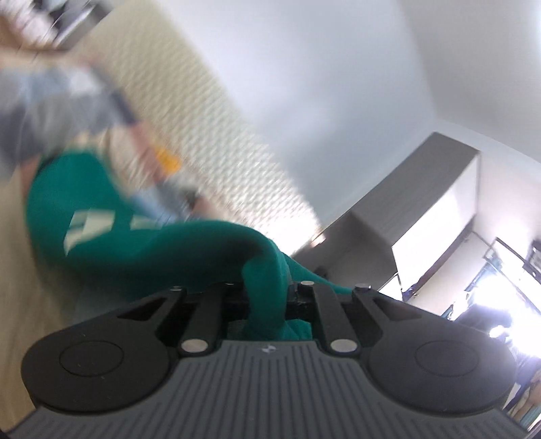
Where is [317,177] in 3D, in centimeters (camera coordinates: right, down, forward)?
(31.3, -24.3, 170.7)

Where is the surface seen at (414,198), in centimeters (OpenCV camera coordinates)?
(109.2, -11.8, 173.9)

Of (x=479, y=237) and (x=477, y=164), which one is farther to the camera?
(x=479, y=237)

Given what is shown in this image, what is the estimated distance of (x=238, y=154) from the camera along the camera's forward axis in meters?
1.349

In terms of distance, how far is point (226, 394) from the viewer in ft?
0.146

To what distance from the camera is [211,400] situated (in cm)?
4.2

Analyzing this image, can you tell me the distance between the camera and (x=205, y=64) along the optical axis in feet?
3.461

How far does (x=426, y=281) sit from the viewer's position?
2.454m

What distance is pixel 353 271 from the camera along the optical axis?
2.016 metres

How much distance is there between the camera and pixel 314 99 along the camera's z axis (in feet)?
4.680

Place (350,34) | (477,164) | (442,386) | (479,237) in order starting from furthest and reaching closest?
1. (479,237)
2. (477,164)
3. (350,34)
4. (442,386)

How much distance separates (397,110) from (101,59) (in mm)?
1973

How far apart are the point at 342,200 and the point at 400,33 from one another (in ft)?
4.642

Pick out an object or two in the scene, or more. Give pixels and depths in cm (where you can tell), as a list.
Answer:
- pale bedcover (20, 270)
- grey cabinet (406, 203): 175.5 cm
- cream quilted headboard (216, 142): 126.9 cm
- green sweatshirt (101, 243)

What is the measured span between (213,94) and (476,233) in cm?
311.4

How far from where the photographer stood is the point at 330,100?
1.465m

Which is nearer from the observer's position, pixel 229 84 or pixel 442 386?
pixel 442 386

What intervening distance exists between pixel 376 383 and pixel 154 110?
1291mm
